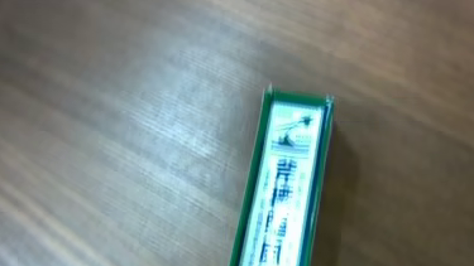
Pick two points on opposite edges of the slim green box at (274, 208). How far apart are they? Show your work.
Physical size ≈ 2.9 cm
Edges: (243, 202), (316, 218)
Apparent size = √((316 - 243)² + (218 - 202)²) = 75 px
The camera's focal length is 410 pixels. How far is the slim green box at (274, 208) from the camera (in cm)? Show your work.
Depth = focal length × physical size / apparent size = 410 × 2.9 / 75 = 15.9 cm
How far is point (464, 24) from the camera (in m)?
0.192
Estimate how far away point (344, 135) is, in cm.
19.0
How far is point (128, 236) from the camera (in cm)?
19.7
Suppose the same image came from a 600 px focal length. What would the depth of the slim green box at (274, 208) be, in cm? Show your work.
Depth = focal length × physical size / apparent size = 600 × 2.9 / 75 = 23.2 cm
